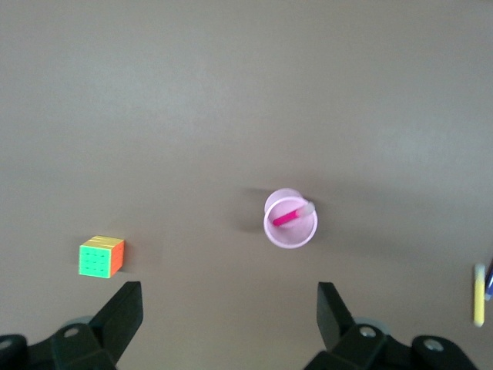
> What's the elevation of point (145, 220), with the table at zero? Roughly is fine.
approx. 0 centimetres
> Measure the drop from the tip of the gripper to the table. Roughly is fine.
approx. 44 centimetres
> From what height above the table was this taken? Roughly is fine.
approx. 59 centimetres
